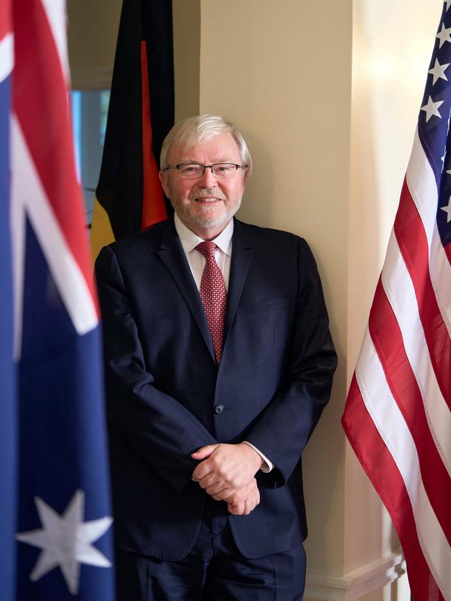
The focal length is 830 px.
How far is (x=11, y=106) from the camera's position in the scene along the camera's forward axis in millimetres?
898

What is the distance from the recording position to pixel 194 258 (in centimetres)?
240

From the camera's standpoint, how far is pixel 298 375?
7.64ft

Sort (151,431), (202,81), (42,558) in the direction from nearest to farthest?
(42,558), (151,431), (202,81)

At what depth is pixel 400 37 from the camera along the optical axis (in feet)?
8.91

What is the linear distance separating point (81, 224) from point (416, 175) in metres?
1.61

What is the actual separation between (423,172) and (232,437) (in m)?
0.92

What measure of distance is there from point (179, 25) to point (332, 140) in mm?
1261

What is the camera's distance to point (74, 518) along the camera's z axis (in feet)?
3.02

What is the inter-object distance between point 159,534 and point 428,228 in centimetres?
113

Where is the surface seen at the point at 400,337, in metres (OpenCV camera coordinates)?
(0.50, 0.11, 2.34)

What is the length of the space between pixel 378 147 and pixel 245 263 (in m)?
0.60

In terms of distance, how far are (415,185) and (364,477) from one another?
0.91m

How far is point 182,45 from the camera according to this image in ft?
11.3

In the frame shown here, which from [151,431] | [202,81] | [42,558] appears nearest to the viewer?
[42,558]

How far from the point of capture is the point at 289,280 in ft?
7.93

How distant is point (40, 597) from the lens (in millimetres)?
932

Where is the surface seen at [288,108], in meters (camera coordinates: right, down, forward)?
(0.20, -0.60, 2.60)

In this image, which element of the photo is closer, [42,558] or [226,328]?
[42,558]

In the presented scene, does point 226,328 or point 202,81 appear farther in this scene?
point 202,81

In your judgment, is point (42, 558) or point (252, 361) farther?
point (252, 361)

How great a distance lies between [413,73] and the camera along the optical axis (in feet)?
9.16

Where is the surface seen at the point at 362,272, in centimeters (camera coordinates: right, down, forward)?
(42, -9, 255)
